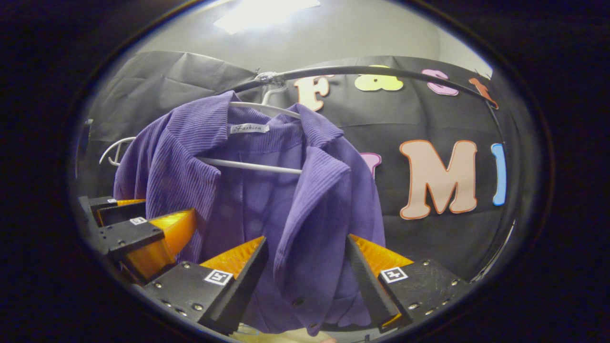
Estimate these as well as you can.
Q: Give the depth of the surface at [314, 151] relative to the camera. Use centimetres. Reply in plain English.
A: That's 16.0 cm.
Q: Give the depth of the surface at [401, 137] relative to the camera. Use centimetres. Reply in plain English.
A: That's 44.4 cm.
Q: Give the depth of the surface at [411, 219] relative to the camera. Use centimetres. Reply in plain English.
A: That's 40.8 cm.
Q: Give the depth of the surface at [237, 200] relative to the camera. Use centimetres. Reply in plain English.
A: That's 16.8 cm.
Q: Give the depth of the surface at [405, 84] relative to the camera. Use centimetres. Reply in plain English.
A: That's 45.1 cm.
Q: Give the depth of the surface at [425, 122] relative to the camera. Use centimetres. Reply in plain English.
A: That's 40.2 cm.
